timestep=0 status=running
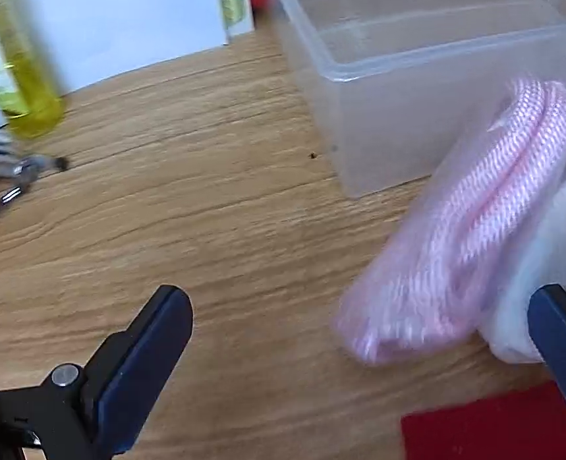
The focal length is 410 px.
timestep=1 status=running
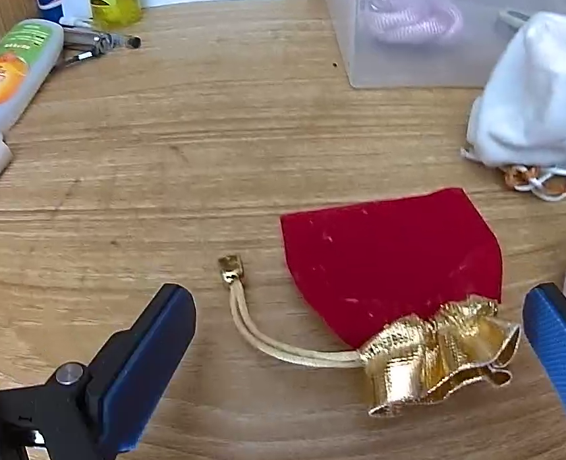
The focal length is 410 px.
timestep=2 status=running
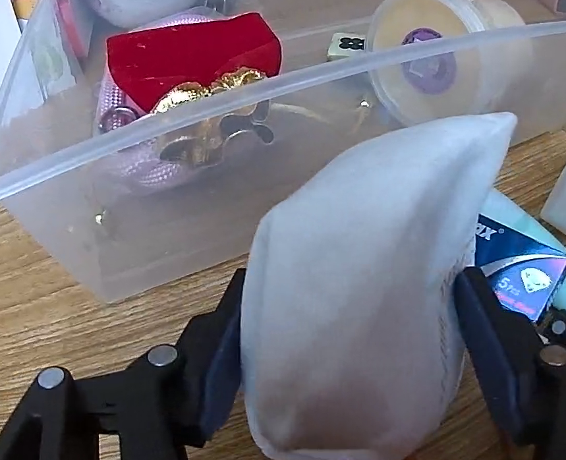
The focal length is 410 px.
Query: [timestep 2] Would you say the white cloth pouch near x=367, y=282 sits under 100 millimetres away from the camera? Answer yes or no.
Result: yes
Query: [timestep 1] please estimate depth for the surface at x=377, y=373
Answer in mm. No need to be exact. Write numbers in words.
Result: one hundred one millimetres
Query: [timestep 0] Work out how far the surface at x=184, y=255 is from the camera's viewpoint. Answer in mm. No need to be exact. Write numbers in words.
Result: one hundred seventy-five millimetres
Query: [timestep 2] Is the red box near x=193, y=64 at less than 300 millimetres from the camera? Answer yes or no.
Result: yes
